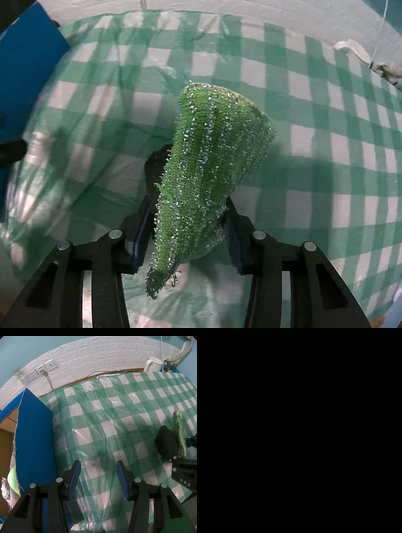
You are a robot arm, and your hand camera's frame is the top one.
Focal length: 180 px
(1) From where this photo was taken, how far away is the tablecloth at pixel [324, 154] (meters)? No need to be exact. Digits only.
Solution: 0.16
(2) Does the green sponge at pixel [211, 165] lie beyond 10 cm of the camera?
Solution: no
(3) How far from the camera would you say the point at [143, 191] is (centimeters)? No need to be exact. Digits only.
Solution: 15
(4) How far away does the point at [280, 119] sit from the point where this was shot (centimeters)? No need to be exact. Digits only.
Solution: 16
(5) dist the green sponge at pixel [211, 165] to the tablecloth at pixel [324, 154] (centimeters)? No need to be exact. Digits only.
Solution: 15
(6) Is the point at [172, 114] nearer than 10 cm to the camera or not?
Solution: no
